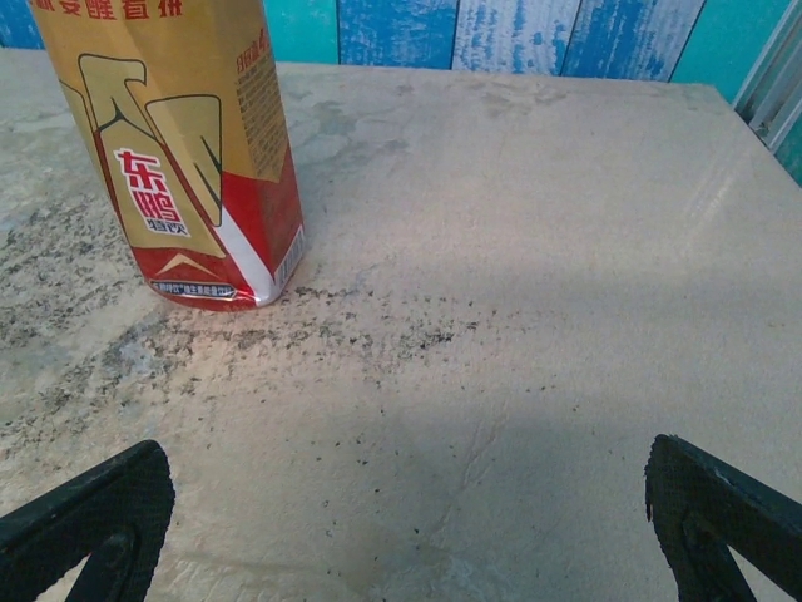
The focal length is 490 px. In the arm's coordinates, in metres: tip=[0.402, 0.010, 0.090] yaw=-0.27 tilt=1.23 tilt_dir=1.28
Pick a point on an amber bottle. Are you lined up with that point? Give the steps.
Amber bottle: pixel (188, 151)
Where the gripper would land, going straight down: (393, 575)
Gap right in the image ≈ -0.073 m
Gap up in the image ≈ 0.101 m
Image right, in the arm's axes = (cos(yaw), sin(yaw)) = (cos(-0.27), sin(-0.27)) = (0.964, -0.267)
Image up, in the arm's axes = (-sin(yaw), cos(yaw)) = (0.267, 0.964)
Move = gap right * image right + gap up * image up = -0.073 * (0.964, -0.267) + 0.101 * (0.267, 0.964) = (-0.043, 0.117) m
New position = tip + move = (0.402, 0.010) + (-0.043, 0.117) = (0.359, 0.127) m
Distance to move = sqrt((-0.043)^2 + 0.117^2) = 0.125 m
Lined up (within 0.02 m)? 0.125 >= 0.02, so no
